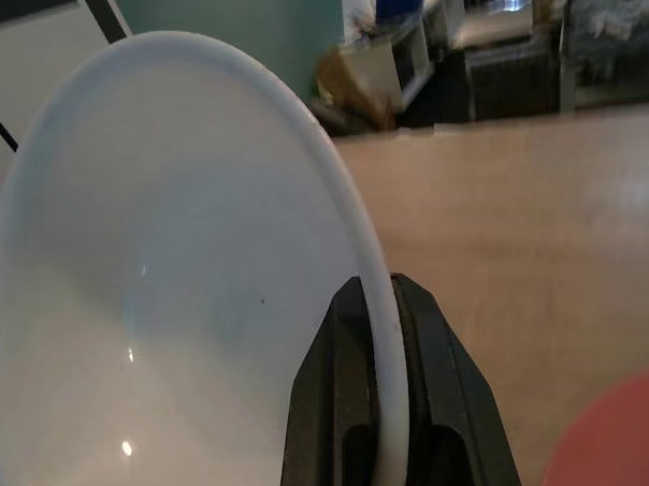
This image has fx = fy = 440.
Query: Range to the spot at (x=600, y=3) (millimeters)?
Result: 1314
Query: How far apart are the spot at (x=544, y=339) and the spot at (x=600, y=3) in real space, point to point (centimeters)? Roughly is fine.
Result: 151
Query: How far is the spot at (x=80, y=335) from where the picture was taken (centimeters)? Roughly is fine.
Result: 15
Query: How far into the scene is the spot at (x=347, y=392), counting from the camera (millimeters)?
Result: 66
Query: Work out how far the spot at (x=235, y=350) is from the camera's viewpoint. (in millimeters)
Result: 136
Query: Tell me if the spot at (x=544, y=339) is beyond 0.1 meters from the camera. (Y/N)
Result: Y
